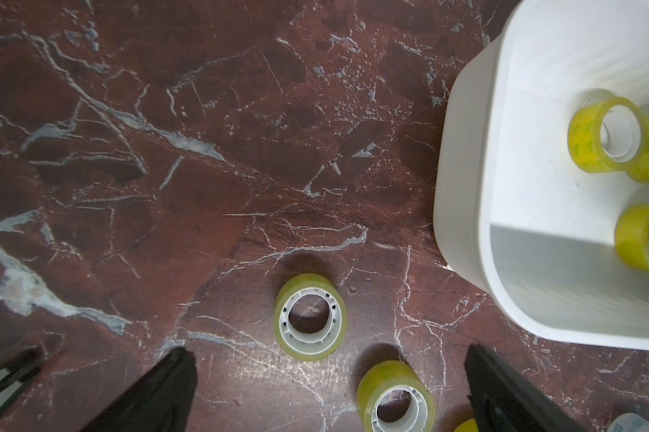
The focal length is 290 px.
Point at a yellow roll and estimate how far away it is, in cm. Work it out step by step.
Position in the image: (606, 138)
Edge pixels: (602, 102), (609, 171)
Apparent size = √((609 - 602)² + (171 - 102)²) = 69 px
Actual size ≈ 4.4 cm
Distance = focal length · actual size / apparent size = 290 · 4.4 / 69 = 18.5 cm
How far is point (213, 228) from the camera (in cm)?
16.9
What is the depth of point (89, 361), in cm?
15.8
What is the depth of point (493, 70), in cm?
13.0
